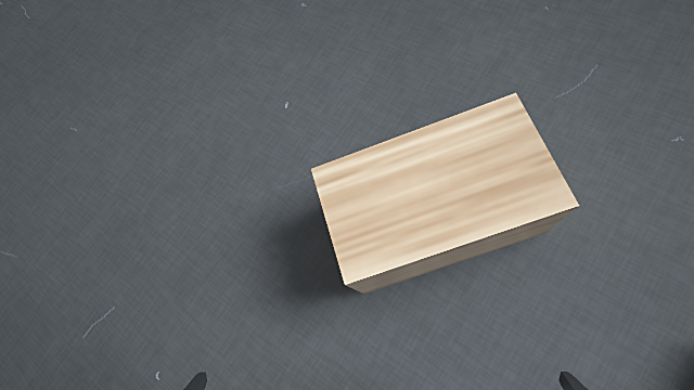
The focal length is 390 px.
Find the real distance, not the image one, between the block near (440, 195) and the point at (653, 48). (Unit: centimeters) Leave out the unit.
15.7
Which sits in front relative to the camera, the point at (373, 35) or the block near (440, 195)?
block near (440, 195)
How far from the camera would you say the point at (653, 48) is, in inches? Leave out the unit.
8.2
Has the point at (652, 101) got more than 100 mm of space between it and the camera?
Yes.
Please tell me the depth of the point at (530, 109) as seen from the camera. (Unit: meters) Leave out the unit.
0.212
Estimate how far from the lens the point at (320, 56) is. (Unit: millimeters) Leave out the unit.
253
